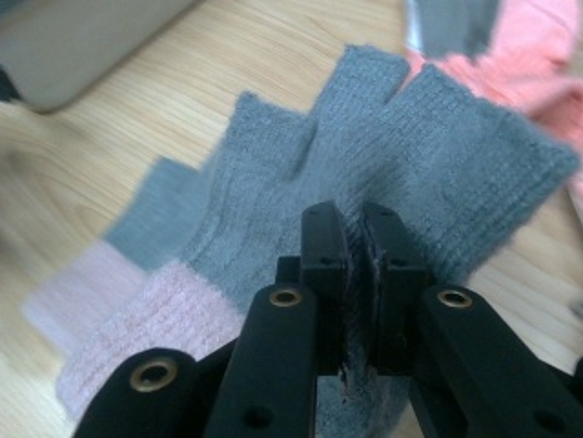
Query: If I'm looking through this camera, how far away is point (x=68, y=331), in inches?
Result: It's about 8.5 inches away.
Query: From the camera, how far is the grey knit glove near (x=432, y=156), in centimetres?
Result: The camera is 12.6 centimetres from the grey knit glove near (x=432, y=156).
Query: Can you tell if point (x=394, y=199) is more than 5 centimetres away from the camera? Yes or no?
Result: Yes
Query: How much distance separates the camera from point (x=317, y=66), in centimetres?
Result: 28.9 centimetres.
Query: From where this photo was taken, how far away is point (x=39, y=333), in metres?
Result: Depth: 0.218 metres.
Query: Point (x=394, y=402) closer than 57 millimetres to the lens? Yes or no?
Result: No
